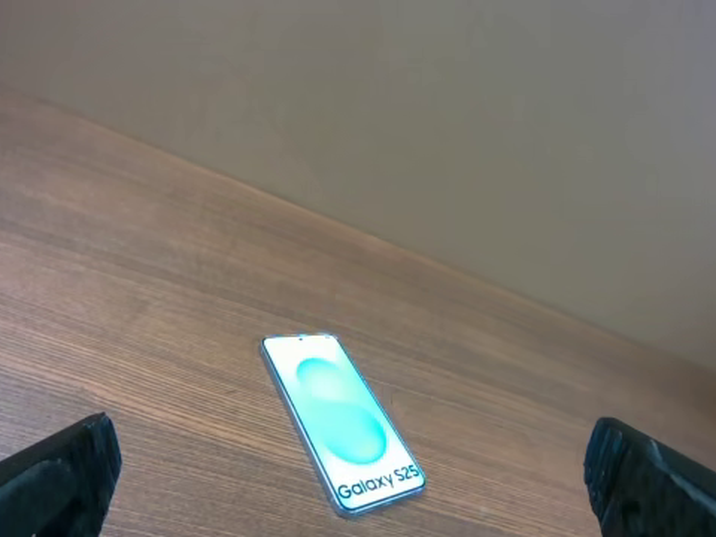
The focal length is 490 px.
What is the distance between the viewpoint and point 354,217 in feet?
2.04

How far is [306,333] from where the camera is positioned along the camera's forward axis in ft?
1.35

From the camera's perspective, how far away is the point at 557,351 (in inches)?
22.80

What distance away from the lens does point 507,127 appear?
0.57 m

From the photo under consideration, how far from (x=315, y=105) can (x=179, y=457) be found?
413mm

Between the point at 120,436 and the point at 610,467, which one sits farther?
the point at 120,436

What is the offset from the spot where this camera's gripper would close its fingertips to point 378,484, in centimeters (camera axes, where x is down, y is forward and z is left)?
(10.3, 21.0, -1.3)

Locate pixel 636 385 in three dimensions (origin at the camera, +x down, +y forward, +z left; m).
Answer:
(0.144, 0.589, -0.342)

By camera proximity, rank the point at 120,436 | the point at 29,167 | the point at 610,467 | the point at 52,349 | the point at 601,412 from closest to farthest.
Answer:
1. the point at 610,467
2. the point at 120,436
3. the point at 52,349
4. the point at 29,167
5. the point at 601,412

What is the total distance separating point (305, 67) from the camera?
53.6 centimetres

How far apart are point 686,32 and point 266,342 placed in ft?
1.78

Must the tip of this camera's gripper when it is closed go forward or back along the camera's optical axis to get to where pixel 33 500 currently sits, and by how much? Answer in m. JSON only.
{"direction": "back", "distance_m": 0.025}

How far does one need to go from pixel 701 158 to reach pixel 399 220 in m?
0.37

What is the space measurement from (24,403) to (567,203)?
58.8 cm

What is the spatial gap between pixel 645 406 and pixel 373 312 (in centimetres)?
34.5

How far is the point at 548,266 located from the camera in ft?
2.15

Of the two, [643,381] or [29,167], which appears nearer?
[29,167]

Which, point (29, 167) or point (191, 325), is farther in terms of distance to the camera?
point (29, 167)

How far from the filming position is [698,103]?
1.800 feet

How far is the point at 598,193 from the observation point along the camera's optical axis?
1.980ft

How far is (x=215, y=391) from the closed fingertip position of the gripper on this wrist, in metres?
0.25

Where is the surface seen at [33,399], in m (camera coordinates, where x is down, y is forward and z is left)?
(0.072, 0.264, 0.178)

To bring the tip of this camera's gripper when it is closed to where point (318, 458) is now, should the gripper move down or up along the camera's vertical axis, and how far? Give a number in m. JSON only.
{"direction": "down", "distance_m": 0.086}

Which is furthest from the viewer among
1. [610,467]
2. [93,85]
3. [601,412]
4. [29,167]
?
[93,85]

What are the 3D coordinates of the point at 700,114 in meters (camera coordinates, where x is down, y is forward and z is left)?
(-0.179, 0.555, -0.398)

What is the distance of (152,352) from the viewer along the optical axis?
0.32m

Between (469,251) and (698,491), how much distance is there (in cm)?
59.1
